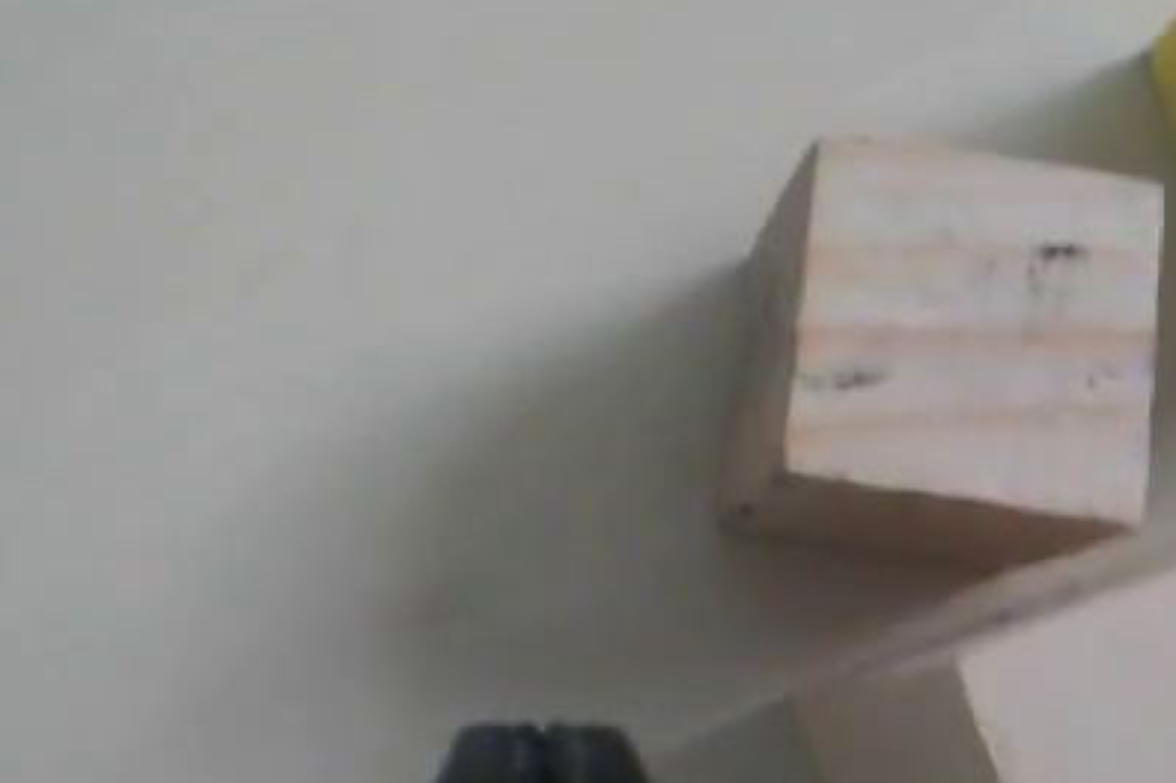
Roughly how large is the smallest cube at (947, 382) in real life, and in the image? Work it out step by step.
Real size ≈ 6.4 cm
Edges: (926, 561), (975, 153)
Size in pixels = sqrt((975 - 926)^2 + (561 - 153)^2) = 411 px
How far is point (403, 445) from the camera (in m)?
0.242
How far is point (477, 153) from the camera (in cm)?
25.4
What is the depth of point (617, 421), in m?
0.245
